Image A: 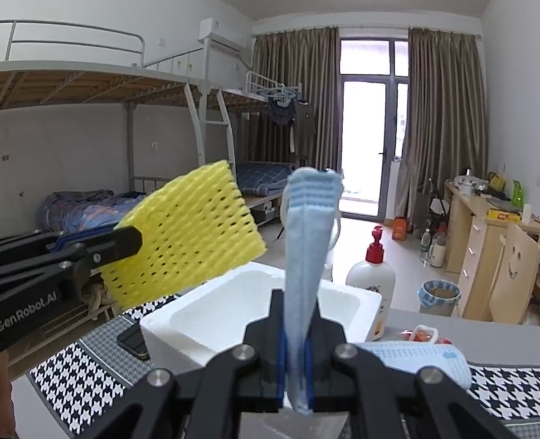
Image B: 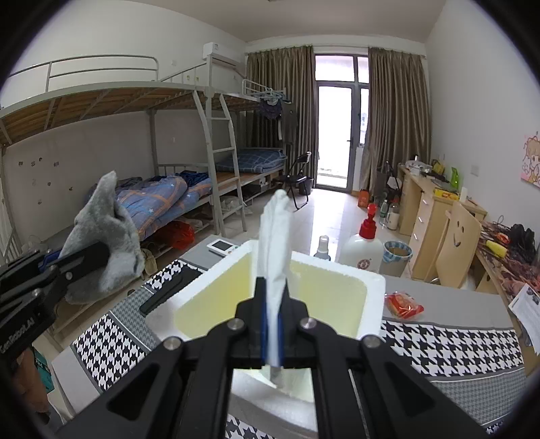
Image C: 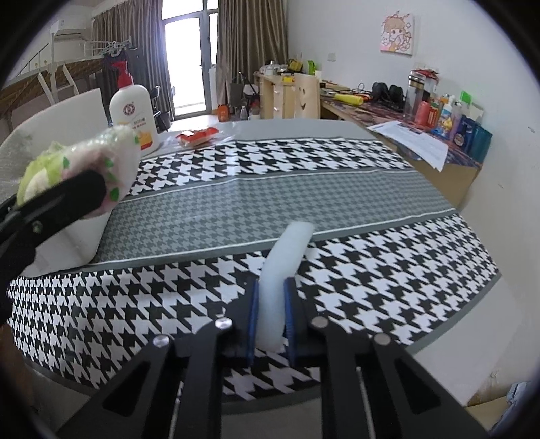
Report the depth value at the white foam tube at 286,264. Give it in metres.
~0.13 m

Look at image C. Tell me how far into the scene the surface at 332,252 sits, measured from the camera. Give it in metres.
~0.18 m

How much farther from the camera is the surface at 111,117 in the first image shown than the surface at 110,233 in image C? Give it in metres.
1.97 m

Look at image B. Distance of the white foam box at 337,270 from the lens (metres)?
~0.21 m

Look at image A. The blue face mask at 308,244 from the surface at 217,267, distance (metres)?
~0.10 m

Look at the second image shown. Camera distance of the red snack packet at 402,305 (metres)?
~0.32 m

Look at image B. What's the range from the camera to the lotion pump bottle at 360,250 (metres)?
~0.31 m

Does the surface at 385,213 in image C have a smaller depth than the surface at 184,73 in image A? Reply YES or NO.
YES

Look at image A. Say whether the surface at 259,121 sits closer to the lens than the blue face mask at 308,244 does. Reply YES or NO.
NO

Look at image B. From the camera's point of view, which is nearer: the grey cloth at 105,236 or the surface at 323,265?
The grey cloth at 105,236

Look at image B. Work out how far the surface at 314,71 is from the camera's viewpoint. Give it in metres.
~2.77 m

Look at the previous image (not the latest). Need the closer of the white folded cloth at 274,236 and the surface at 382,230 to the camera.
The white folded cloth at 274,236

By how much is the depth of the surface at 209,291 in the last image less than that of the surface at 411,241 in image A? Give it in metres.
2.77 m

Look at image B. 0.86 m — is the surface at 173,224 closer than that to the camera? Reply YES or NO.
NO

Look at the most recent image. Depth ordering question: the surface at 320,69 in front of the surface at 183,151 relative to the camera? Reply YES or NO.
NO

